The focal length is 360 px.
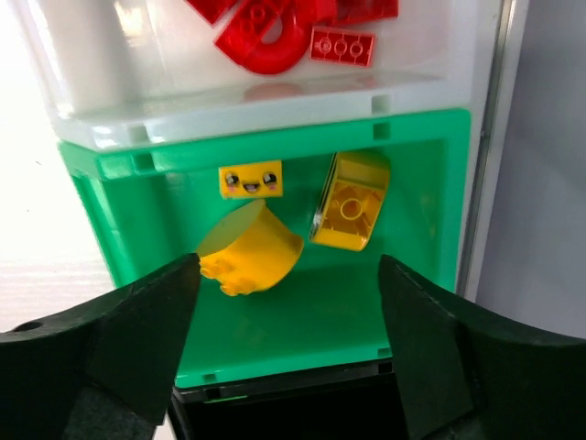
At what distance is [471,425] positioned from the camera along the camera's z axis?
72mm

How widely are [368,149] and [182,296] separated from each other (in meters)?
0.131

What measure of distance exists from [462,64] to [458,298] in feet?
0.278

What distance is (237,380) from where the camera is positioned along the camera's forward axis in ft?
0.598

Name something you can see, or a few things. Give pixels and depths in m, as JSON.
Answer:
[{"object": "green container", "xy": [311, 330], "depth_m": 0.193}]

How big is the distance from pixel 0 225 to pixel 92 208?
0.086 metres

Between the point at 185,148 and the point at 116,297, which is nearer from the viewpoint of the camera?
the point at 116,297

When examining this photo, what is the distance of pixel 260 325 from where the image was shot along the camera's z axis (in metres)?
0.200

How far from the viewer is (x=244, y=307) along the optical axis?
0.216 m

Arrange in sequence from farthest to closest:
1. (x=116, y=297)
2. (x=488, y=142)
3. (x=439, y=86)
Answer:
(x=488, y=142) > (x=439, y=86) > (x=116, y=297)

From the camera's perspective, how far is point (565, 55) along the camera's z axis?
20.3cm

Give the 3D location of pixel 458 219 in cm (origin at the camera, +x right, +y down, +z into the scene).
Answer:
(6.7, 0.1, 15.3)

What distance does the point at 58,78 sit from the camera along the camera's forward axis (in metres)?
0.149

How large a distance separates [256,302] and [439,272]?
10.9 cm

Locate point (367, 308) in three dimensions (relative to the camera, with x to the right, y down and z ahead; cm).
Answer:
(3.8, 5.1, 20.3)

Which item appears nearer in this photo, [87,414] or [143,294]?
[87,414]

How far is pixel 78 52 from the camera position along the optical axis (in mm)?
156

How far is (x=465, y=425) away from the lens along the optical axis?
0.241 ft
